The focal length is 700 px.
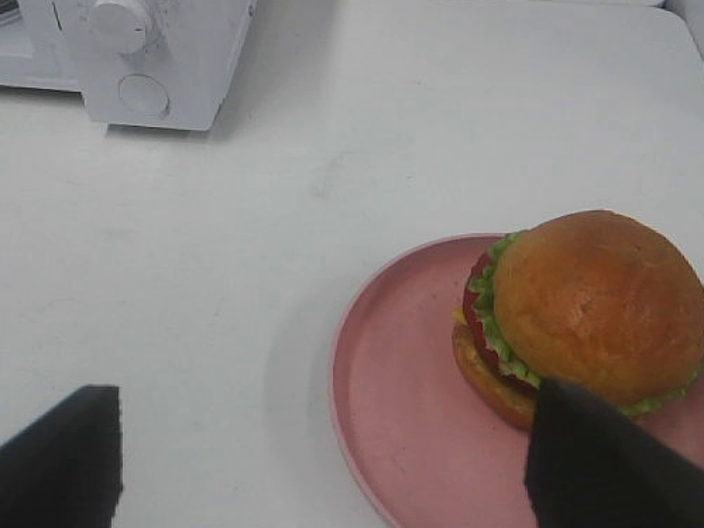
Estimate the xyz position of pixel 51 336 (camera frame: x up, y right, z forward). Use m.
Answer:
(-0.043, -0.179, 0.416)

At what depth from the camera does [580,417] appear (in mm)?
104

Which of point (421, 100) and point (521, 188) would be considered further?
point (421, 100)

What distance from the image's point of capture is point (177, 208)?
19.25 inches

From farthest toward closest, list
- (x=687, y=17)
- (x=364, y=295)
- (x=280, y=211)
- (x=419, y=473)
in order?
(x=687, y=17) → (x=280, y=211) → (x=364, y=295) → (x=419, y=473)

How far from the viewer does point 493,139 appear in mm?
554

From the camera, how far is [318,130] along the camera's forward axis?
55.1 cm

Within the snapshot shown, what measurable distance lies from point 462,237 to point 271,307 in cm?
12.5

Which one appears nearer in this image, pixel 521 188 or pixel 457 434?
pixel 457 434

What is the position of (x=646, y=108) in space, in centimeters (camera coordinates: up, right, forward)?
(12.8, 24.1, 58.9)

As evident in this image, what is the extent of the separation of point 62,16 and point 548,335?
0.36 meters

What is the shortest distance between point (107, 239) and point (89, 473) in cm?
39.0

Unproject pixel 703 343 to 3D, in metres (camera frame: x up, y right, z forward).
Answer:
(-0.036, 0.158, 0.327)

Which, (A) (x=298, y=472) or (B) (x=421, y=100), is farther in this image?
(B) (x=421, y=100)

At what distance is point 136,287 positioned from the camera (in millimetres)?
443

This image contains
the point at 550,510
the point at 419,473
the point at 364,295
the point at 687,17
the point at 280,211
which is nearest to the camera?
the point at 550,510

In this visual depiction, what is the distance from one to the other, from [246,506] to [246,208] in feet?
0.69

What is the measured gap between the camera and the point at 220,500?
357mm

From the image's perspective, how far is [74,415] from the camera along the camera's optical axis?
0.10m

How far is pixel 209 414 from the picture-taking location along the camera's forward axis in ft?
1.27

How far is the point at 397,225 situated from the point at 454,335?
4.70 inches

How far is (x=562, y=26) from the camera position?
0.67 meters

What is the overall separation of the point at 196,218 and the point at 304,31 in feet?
0.81
